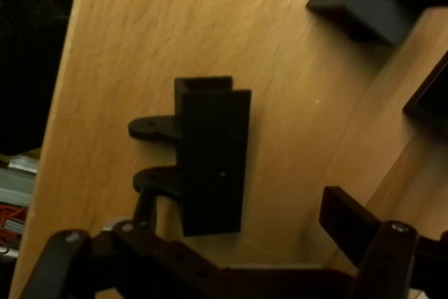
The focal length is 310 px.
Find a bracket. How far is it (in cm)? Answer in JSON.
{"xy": [214, 160], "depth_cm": 14.9}
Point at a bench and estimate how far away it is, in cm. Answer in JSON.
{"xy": [113, 84], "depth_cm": 16.3}
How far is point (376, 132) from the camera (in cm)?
19.4
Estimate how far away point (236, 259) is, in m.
0.224
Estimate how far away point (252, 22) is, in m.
0.158
